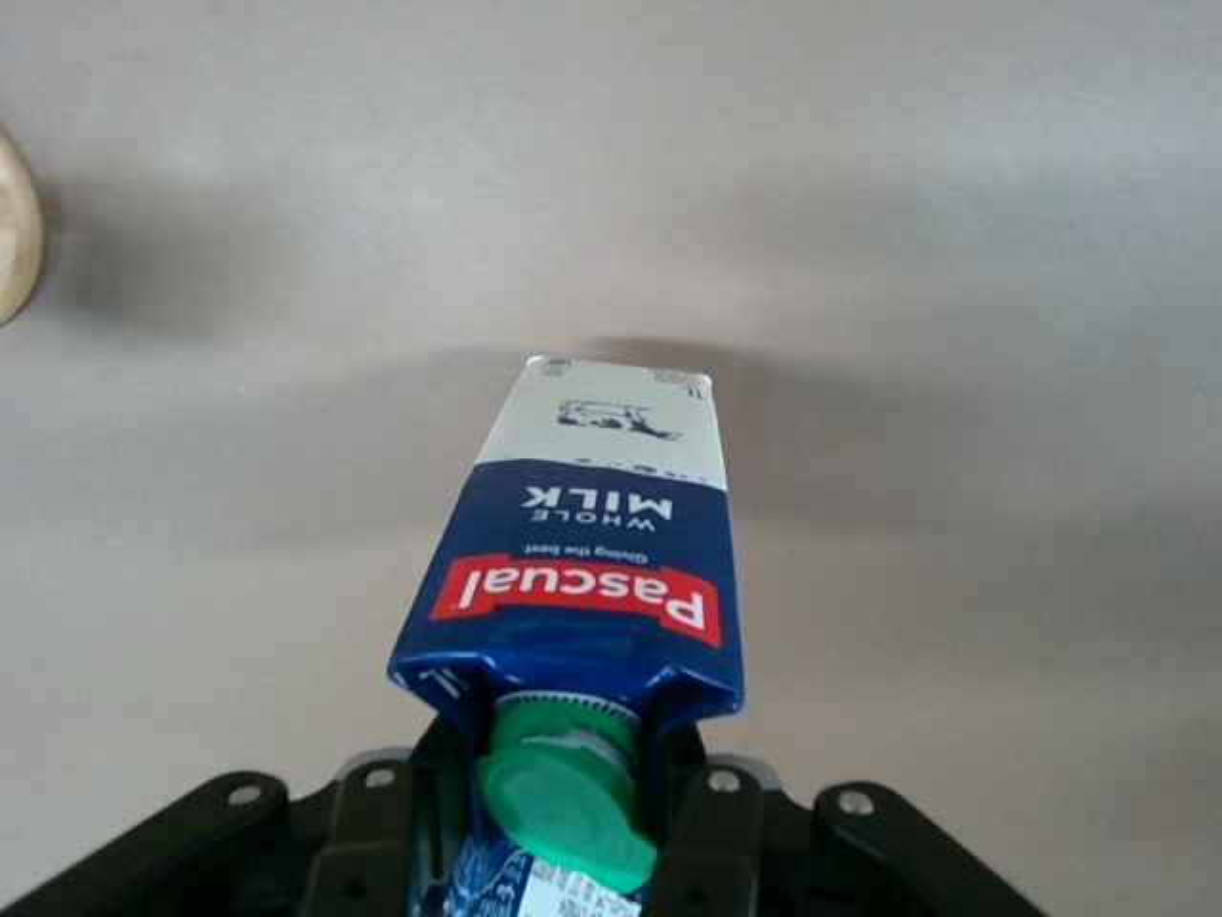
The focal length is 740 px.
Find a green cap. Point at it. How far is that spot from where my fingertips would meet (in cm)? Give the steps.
Where the fingertips would meet: pixel (570, 746), depth ≈ 16.4 cm
Green cap: pixel (554, 774), depth ≈ 12.6 cm
Forward = object depth − fingertip depth = 12.6 − 16.4 = -3.8 cm
Right of the fingertips ≈ 0.0 cm
Down from the fingertips ≈ -1.0 cm
Straight-line distance = √(forward² + right² + down²) = √((-3.8)² + 0.0² + (-1.0)²) = 3.9 cm
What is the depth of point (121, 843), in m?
0.098
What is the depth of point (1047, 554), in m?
0.402
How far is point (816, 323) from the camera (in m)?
0.365
